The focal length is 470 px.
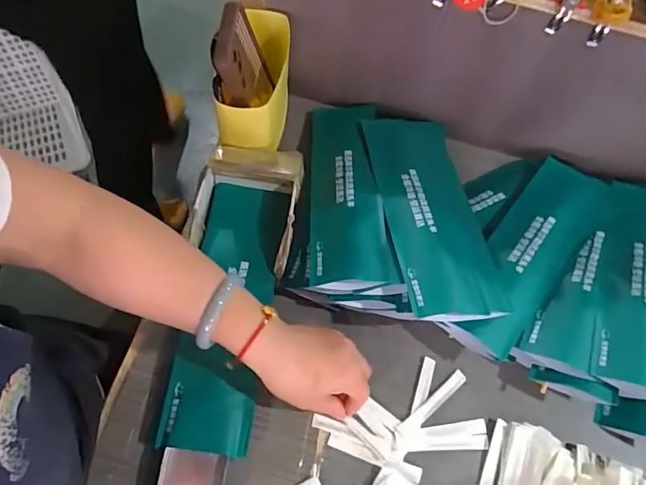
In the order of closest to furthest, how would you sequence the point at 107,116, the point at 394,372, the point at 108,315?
the point at 394,372 < the point at 108,315 < the point at 107,116

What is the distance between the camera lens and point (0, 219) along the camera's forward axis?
0.277 m

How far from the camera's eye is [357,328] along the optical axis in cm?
50.1

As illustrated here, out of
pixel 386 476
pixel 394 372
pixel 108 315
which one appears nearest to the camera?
pixel 386 476

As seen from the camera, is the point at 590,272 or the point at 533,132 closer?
the point at 590,272

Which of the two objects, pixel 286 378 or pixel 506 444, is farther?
pixel 506 444

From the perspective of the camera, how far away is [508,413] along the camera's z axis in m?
0.476

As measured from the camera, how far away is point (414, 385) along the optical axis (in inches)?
18.87

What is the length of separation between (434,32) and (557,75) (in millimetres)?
142

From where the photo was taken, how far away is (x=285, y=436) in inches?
17.58

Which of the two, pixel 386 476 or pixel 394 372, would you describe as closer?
pixel 386 476

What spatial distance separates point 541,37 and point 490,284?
25.8cm

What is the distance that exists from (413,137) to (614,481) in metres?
0.413

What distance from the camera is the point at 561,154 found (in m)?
0.618

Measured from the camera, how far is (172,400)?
0.428 meters

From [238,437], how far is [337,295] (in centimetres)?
15.9

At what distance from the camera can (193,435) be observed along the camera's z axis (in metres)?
0.416

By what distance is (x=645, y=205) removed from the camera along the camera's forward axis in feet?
1.839

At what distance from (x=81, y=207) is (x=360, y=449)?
32.2 cm

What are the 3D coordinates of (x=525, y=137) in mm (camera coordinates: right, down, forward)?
(260, -135, 605)

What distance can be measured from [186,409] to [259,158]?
0.265 m

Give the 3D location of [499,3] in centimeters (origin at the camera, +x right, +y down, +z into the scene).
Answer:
(17.2, -23.3, 45.9)

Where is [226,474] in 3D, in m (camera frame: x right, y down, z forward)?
(-0.088, 0.211, 0.429)
